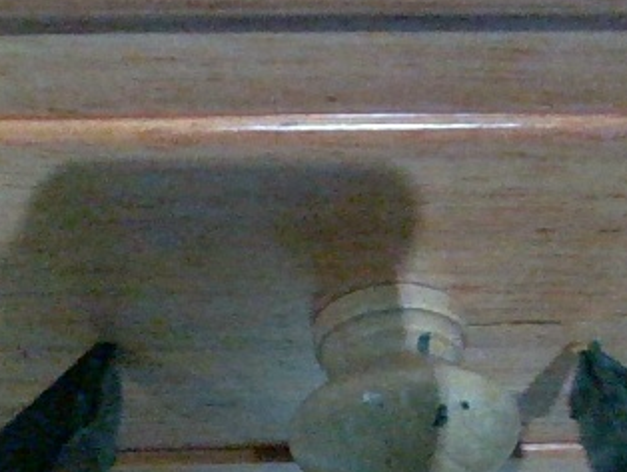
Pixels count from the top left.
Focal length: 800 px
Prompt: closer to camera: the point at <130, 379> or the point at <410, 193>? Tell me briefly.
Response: Looks like the point at <410, 193>.

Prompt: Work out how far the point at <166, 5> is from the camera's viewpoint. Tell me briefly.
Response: That's 6.1 centimeters.

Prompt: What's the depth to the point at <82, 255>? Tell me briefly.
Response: Depth: 8.3 centimeters.

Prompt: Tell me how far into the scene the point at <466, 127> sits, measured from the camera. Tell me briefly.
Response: That's 7.2 centimeters.

